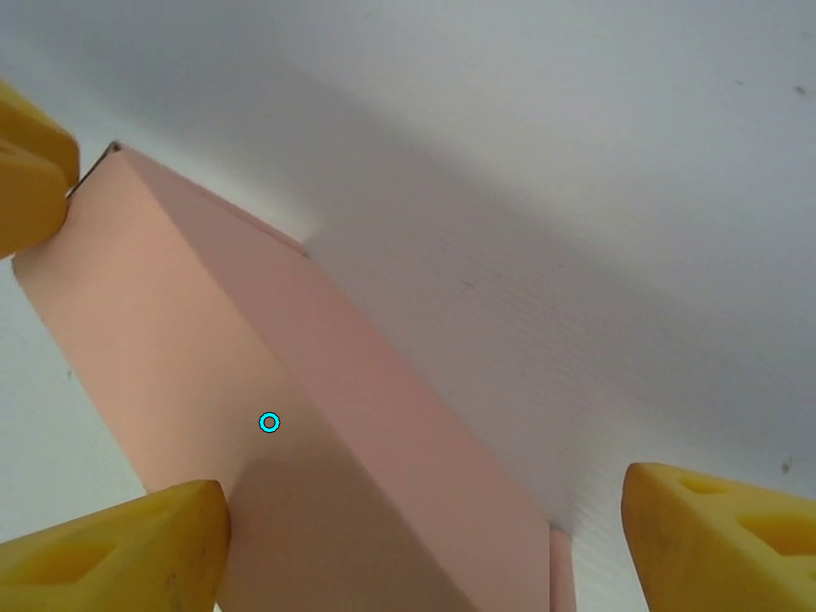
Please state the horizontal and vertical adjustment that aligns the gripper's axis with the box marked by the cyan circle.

left by 2.9cm and up by 0.9cm

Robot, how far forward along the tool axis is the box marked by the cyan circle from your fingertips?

about 1.0cm

